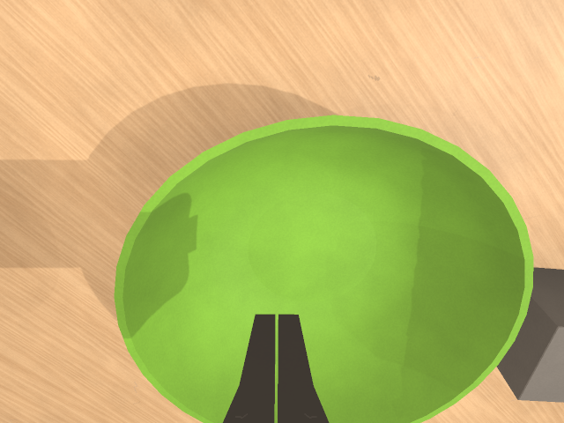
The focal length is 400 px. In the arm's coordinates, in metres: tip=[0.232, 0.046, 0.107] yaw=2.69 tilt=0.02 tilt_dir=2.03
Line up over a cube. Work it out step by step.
Cube: pixel (539, 343)
Where the gripper would land: (274, 210)
Offset right in the image ≈ 0.114 m
Offset up in the image ≈ -0.046 m
Image right, in the arm's axes = (cos(yaw), sin(yaw)) = (cos(2.69), sin(2.69)) = (-0.900, 0.436)
Image up, in the arm's axes = (-sin(yaw), cos(yaw)) = (-0.436, -0.900)
Move = offset right × image right + offset up × image up = 0.114 × (-0.900, 0.436) + (-0.046) × (-0.436, -0.900) = (-0.083, 0.091) m
New position = tip + move = (0.232, 0.046) + (-0.083, 0.091) = (0.149, 0.137) m
Distance to move = √((-0.083)² + 0.091²) = 0.123 m
Lined up already (within 0.02 m)? 0.123 ≥ 0.02, so no
